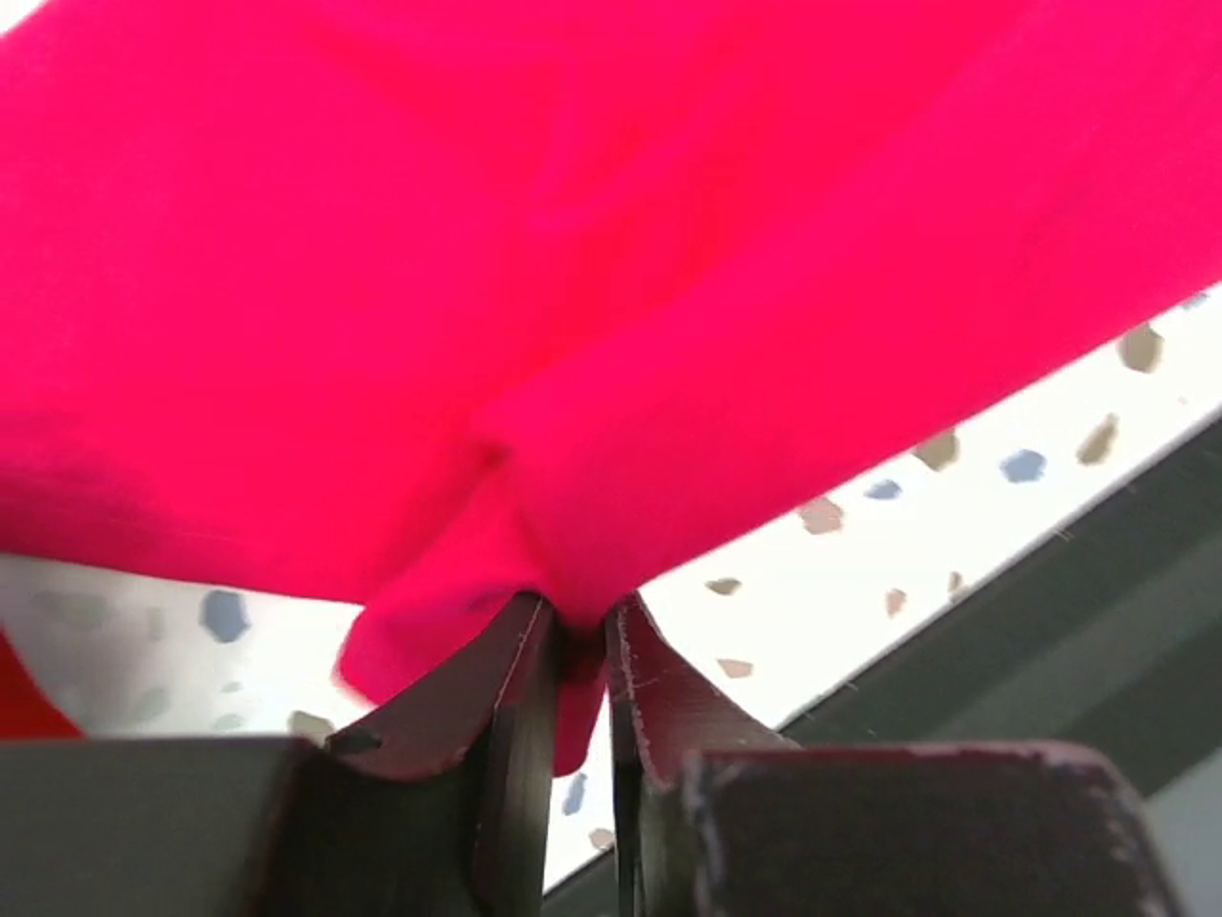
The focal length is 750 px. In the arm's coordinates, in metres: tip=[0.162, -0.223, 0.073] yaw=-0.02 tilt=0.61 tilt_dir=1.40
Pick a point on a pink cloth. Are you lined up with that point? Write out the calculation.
Pink cloth: at (422, 310)
Going straight down, the gripper lands at: (582, 587)
Gap right in the picture ≈ -0.036 m
Gap up in the picture ≈ 0.051 m
Picture right, in the arm's axes = (cos(yaw), sin(yaw)) = (cos(-0.02), sin(-0.02)) = (1.000, -0.020)
Picture up, in the arm's axes = (-sin(yaw), cos(yaw)) = (0.020, 1.000)
Move = gap right × picture right + gap up × picture up = -0.036 × (1.000, -0.020) + 0.051 × (0.020, 1.000) = (-0.035, 0.052) m
Target = tip + move = (0.162, -0.223) + (-0.035, 0.052) = (0.127, -0.171) m
Distance to move = √((-0.035)² + 0.052²) = 0.063 m
Lined up (within 0.02 m)? 0.063 ≥ 0.02, so no
